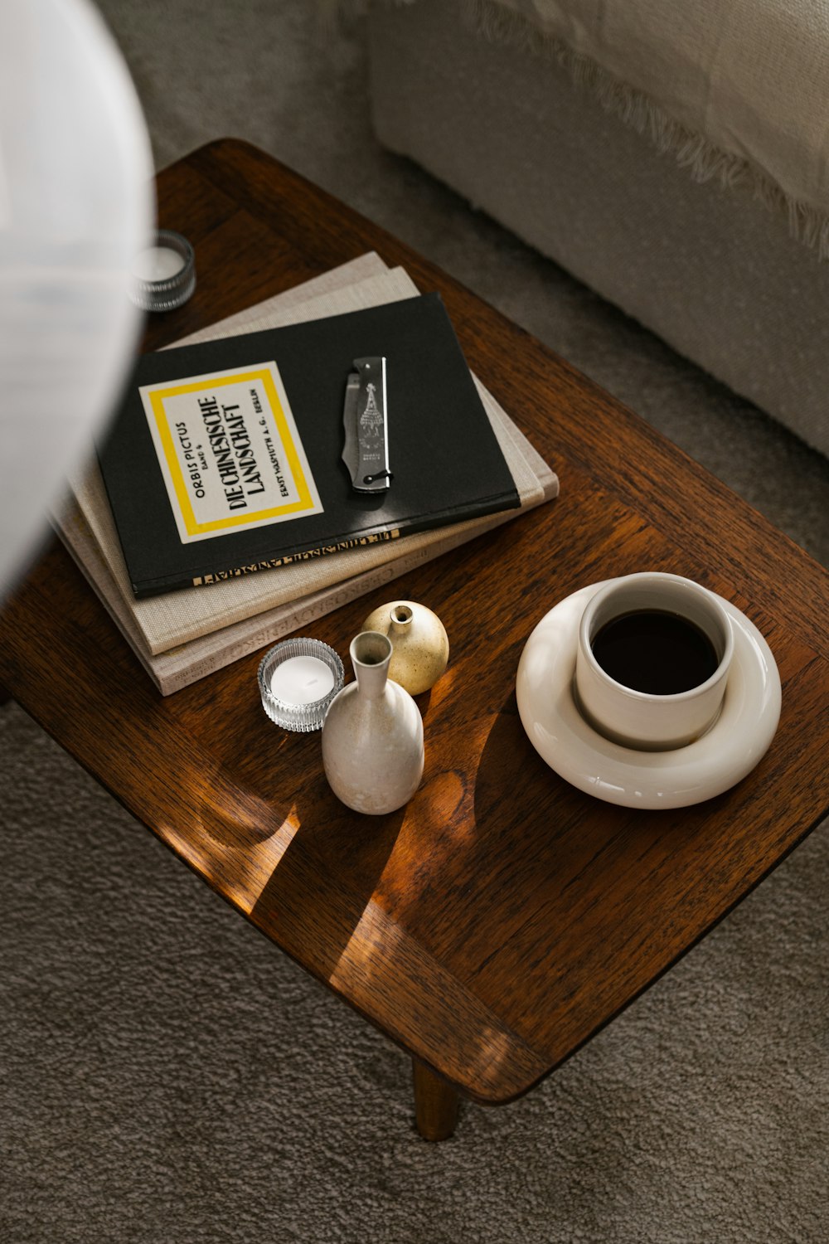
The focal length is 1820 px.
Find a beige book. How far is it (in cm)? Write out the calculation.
Location: (278, 591)
Opposite edges: (133, 647), (476, 382)
Span in the image = √((476 - 133)² + (647 - 382)²) = 433 px
Actual span ≈ 27.1 cm
Depth = focal length · actual span / span in the image = 1820 · 27.1 / 433 = 113.9 cm
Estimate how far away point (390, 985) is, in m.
1.020
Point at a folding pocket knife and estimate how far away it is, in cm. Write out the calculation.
Location: (367, 427)
Opposite edges: (366, 358), (368, 492)
Span in the image = √((368 - 366)² + (492 - 358)²) = 134 px
Actual span ≈ 8.7 cm
Depth = focal length · actual span / span in the image = 1820 · 8.7 / 134 = 118.2 cm
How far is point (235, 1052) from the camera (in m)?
1.346
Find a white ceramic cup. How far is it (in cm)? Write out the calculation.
Location: (647, 707)
Opposite edges: (640, 749), (662, 574)
Span in the image = √((662 - 640)² + (749 - 574)²) = 176 px
Actual span ≈ 10.0 cm
Depth = focal length · actual span / span in the image = 1820 · 10.0 / 176 = 103.4 cm
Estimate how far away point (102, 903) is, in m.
1.415
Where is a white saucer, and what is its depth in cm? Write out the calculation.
Location: (627, 763)
Opposite edges: (518, 703), (772, 738)
Span in the image = √((772 - 518)² + (738 - 703)²) = 256 px
Actual span ≈ 14.8 cm
Depth = focal length · actual span / span in the image = 1820 · 14.8 / 256 = 105.2 cm
